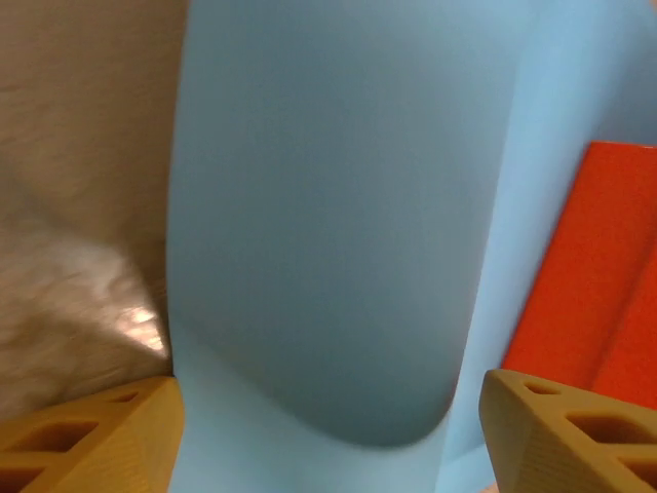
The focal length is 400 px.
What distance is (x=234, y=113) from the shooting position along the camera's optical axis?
3.17 inches

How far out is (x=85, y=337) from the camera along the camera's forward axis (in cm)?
8.1

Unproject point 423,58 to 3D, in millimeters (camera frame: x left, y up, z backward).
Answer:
(-26, 48, -103)

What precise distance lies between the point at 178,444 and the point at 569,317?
168 millimetres

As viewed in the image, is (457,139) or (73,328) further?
(457,139)

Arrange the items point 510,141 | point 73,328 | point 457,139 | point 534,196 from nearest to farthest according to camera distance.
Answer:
point 73,328, point 457,139, point 510,141, point 534,196

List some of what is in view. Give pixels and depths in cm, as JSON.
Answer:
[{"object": "paper", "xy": [329, 204], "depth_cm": 9.8}, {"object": "orange gift box", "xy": [585, 298], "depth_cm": 17.3}]

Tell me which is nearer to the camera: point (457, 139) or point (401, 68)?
point (401, 68)

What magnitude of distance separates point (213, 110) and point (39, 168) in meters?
0.032

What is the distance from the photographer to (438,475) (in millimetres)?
198

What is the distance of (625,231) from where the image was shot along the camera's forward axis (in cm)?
16.5

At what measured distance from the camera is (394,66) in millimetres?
98

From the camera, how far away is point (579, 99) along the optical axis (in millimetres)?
162

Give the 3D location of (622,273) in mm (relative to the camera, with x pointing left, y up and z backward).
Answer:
(-123, -12, -163)

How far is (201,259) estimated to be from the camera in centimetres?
8.7

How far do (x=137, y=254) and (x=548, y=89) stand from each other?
5.87 inches

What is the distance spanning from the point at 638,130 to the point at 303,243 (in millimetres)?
210

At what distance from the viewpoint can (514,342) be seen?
7.79 inches
